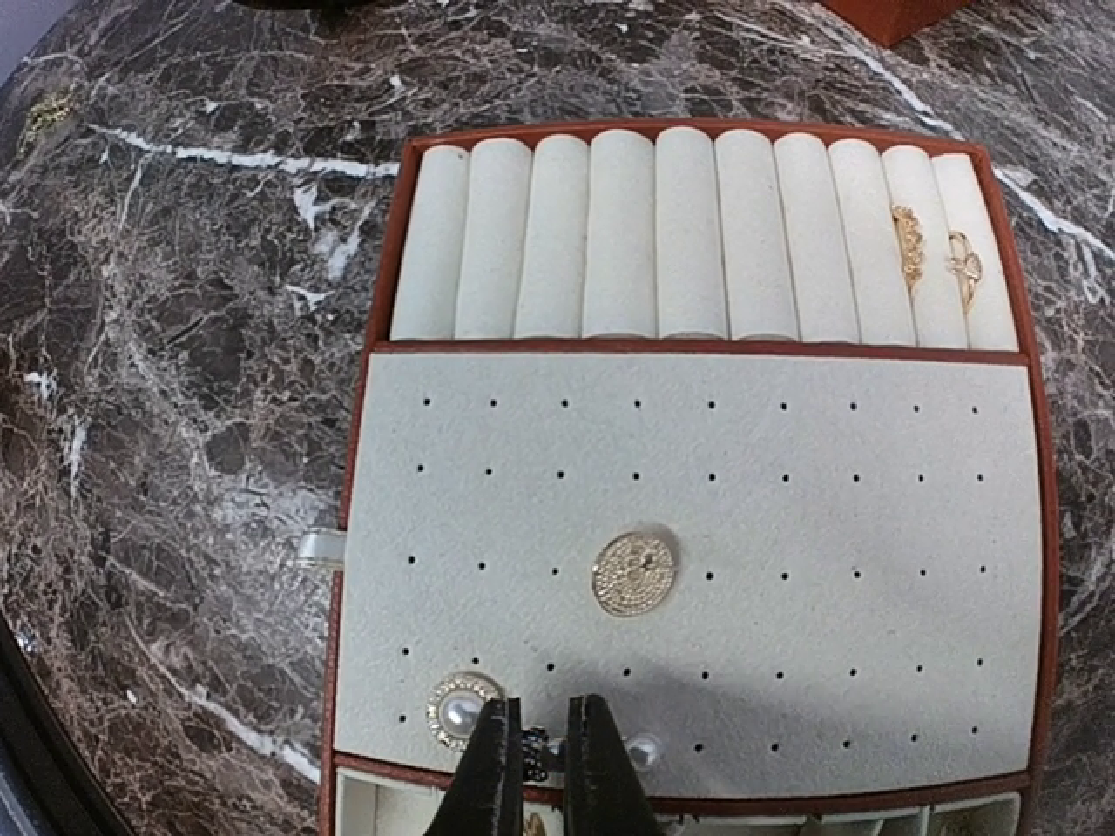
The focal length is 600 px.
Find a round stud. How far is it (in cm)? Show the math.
Location: (633, 570)
Edge pixels: (593, 574), (675, 574)
Apparent size = 675 − 593 = 82 px
Actual size ≈ 1.5 cm
Depth = focal length × actual size / apparent size = 600 × 1.5 / 82 = 11.0 cm
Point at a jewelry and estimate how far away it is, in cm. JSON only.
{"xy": [912, 242], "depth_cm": 11.5}
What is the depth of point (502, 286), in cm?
13.1
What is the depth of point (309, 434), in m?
0.153
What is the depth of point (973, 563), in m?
0.095
